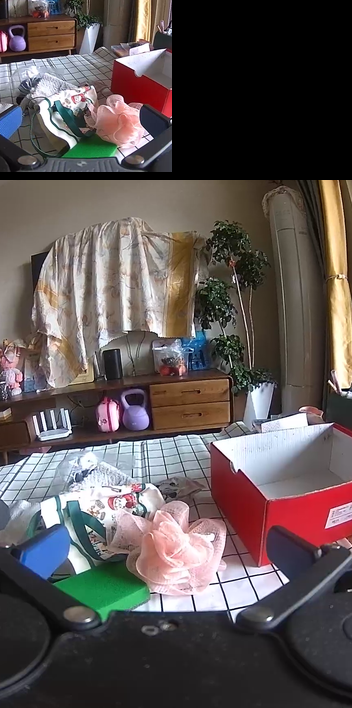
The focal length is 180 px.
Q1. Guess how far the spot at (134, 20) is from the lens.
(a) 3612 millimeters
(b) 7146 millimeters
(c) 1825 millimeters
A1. c

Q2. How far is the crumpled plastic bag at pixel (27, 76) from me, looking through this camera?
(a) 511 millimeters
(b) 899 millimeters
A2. a

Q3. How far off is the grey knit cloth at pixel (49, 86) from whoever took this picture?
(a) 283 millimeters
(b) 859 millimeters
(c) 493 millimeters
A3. c

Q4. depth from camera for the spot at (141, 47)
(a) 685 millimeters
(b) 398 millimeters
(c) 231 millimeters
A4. a

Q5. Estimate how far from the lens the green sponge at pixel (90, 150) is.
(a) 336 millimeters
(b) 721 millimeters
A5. a

